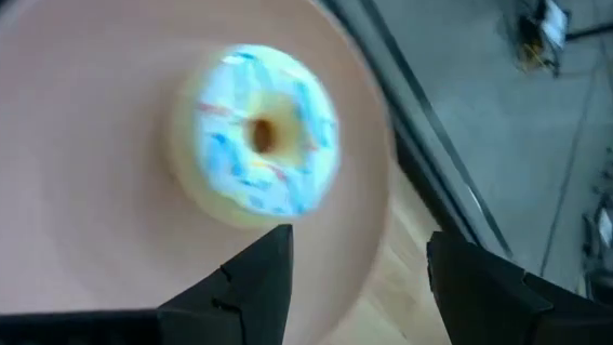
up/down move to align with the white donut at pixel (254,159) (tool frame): 1.3 centimetres up
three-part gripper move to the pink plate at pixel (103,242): 10.5 centimetres left; 1.7 centimetres down; 2.9 centimetres forward
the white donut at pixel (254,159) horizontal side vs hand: Left
